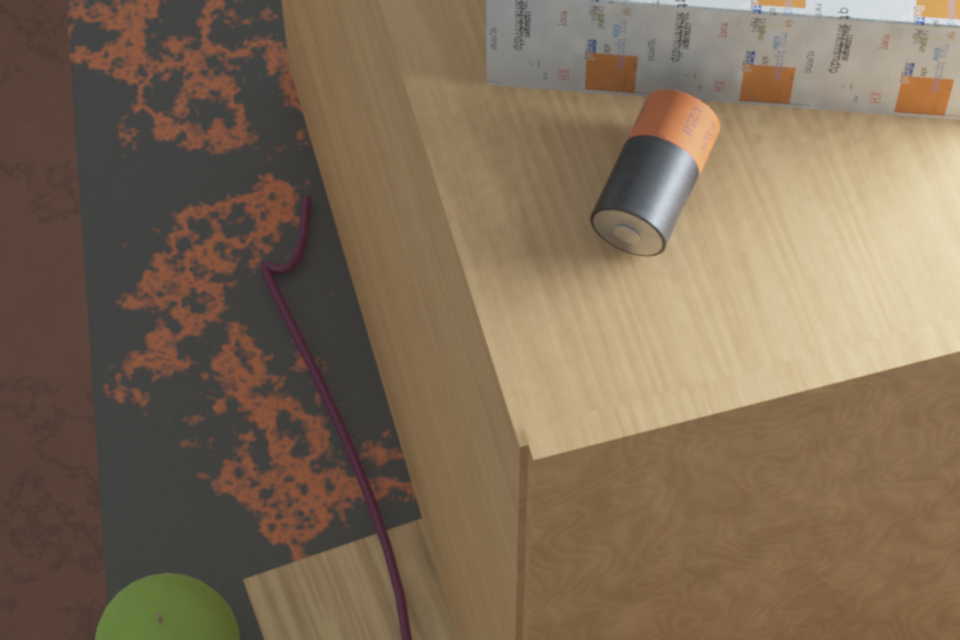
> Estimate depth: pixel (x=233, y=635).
~1.49 m
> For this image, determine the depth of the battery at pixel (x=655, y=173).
~1.09 m
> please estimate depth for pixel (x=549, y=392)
~1.09 m
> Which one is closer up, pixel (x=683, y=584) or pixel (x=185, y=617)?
Pixel (x=683, y=584)
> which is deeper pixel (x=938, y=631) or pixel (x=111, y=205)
Pixel (x=111, y=205)
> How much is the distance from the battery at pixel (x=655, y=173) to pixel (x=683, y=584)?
~0.23 m
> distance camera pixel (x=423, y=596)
~1.56 m
